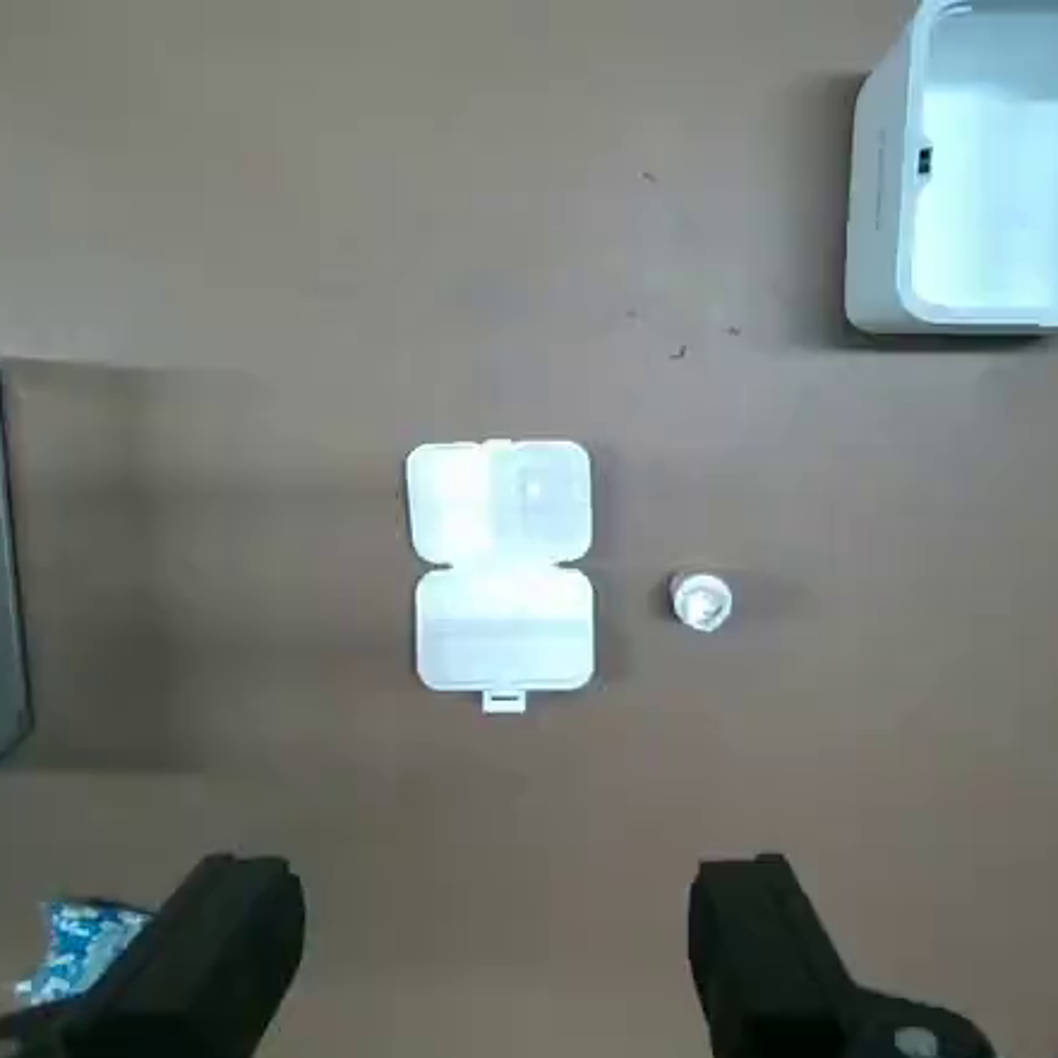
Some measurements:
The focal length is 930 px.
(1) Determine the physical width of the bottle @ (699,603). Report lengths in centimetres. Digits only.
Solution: 3.8
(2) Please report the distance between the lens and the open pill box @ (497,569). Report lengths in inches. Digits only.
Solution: 22.7
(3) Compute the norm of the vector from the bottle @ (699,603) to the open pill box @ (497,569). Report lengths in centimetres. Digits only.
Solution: 12.6
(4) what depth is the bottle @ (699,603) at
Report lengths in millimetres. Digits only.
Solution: 545
